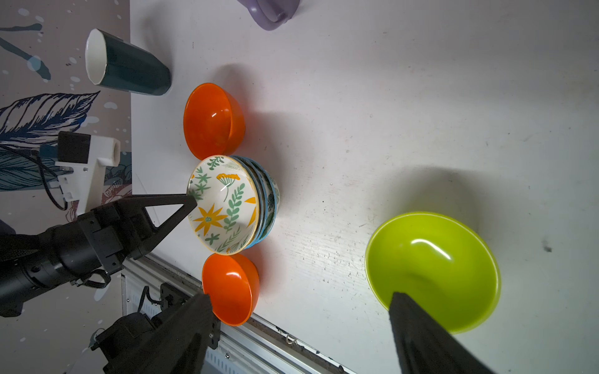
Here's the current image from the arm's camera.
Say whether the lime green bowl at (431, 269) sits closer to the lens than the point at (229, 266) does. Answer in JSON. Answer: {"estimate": true}
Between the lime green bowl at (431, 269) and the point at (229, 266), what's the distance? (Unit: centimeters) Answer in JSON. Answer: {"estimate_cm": 30.0}
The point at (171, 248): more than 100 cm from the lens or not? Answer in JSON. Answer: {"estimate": false}
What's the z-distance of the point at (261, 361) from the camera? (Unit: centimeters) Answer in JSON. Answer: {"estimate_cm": 38.1}
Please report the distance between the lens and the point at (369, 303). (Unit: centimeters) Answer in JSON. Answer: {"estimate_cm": 28.3}
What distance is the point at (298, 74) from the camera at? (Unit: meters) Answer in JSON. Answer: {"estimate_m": 0.303}
